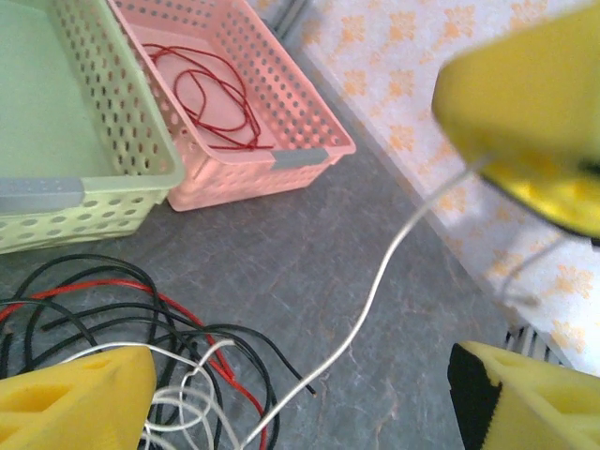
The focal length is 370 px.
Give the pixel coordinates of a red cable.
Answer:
[203,100]

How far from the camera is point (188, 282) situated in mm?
293

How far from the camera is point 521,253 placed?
601mm

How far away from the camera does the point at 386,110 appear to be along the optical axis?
68.2 centimetres

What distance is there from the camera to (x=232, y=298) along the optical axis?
30.8 centimetres

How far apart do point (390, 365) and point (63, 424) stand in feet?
1.162

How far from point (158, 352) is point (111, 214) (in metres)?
0.098

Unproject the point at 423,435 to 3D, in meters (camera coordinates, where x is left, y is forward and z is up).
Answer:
(-0.120, 0.343, -0.197)

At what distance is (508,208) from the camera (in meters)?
0.597

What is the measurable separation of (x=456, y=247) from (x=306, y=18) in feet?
1.745

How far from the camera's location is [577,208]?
0.095 m

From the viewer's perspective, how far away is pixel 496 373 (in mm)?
72

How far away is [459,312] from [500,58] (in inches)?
19.25

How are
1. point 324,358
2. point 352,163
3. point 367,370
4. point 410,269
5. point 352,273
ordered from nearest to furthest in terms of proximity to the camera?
point 324,358
point 367,370
point 352,273
point 410,269
point 352,163

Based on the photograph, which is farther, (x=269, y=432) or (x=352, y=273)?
(x=352, y=273)

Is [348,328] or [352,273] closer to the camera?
[348,328]

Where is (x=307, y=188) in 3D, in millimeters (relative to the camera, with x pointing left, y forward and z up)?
(-14, 463, 46)

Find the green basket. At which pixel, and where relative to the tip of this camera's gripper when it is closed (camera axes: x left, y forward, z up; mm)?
(84, 187), offset (112, 99, 55)

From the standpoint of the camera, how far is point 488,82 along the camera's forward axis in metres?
0.085
